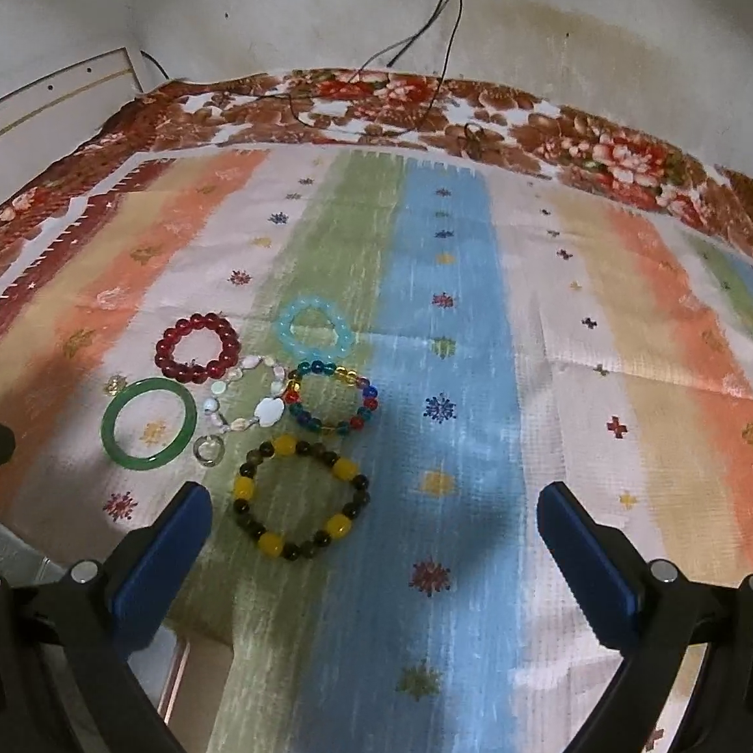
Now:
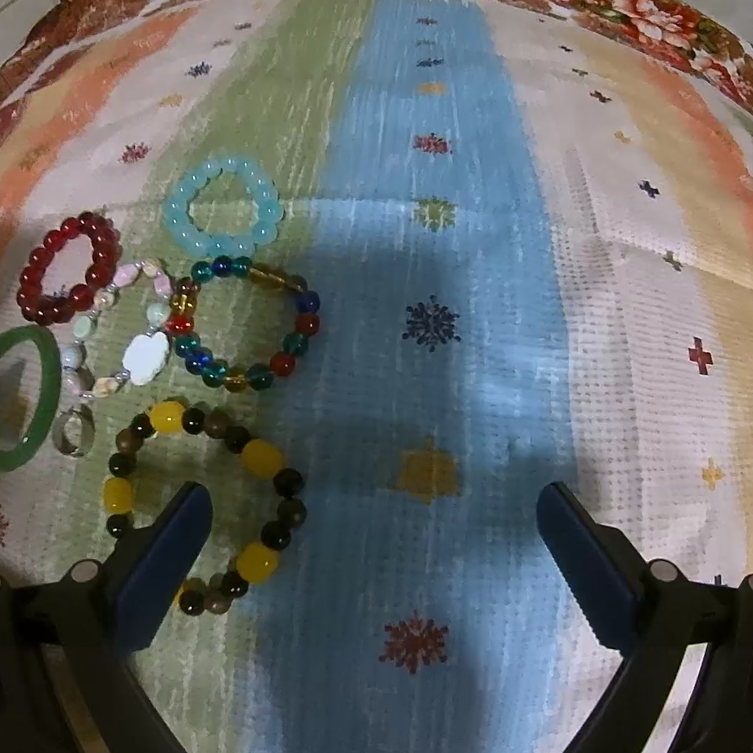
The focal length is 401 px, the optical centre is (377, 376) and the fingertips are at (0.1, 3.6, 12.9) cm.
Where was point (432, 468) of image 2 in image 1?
[440, 480]
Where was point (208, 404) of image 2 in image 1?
[309, 440]
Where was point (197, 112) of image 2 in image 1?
[284, 256]
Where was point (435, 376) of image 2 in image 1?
[442, 436]
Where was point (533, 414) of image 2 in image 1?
[498, 459]
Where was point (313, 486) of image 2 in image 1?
[373, 486]
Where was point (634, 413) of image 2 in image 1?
[563, 460]
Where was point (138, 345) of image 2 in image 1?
[265, 404]
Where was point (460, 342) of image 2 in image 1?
[456, 419]
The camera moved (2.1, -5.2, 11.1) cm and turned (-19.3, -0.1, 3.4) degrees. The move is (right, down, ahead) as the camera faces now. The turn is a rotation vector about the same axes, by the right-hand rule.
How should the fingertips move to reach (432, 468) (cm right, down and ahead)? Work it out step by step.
Match in image 1: (440, 480)
Lens distortion: small
Corrected for the turn = (440, 480) rotated by (19.3, 0.1, -3.4) degrees = (441, 339)
Parallax in y = 339 - 468 = -129 px
Pixels from centre = 339 - 376 = -37 px
Depth = (focal length · move down - pixels from centre · move ahead) / parallax = (401 · (-5.2) - (-37) · 11.1) / (-129) = (-2085.2 - (-410.7)) / (-129) = -1674.5 / (-129) = 13.0 cm
Right of the camera = (x - centre x) · depth / focal length = (432 - 377) · 13.0 / 401 = 1.8 cm
Down from the camera = (y - centre y) · depth / focal length = (468 - 376) · 13.0 / 401 = 3.0 cm
Offset = (right, down, depth) - fingertips = (1.8, 3.0, 13.0) - (0.1, 3.6, 12.9) = (1.7, -0.6, 0.1) cm
Between the fingers? yes
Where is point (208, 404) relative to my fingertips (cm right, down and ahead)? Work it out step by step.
Match in image 1: (309, 440)
Lens distortion: too large to triangulate
Depth ≈ 14.1 cm
Right of the camera ≈ -6.4 cm
Down from the camera ≈ 1.1 cm
Offset = (right, down, depth) - fingertips = (-6.4, 1.1, 14.1) - (0.1, 3.6, 12.9) = (-6.5, -2.5, 1.2) cm
Between the fingers? no
